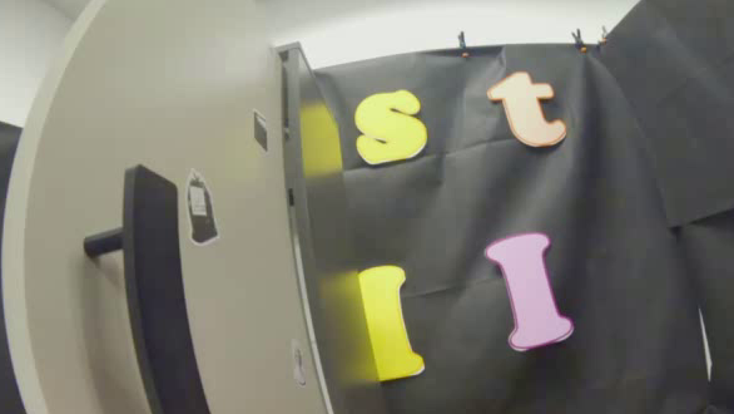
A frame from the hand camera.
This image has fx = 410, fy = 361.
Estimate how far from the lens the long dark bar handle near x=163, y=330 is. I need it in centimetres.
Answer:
The z-distance from the camera to the long dark bar handle near x=163, y=330 is 11.4 cm.
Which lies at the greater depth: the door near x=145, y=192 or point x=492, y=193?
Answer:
Comparing point x=492, y=193 and the door near x=145, y=192, the more distant object is point x=492, y=193.
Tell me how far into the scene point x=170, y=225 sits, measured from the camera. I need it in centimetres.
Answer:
From where the picture was taken, point x=170, y=225 is about 13.9 cm away.
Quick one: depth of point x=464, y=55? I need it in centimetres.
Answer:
Point x=464, y=55 sits 113.5 cm from the camera.
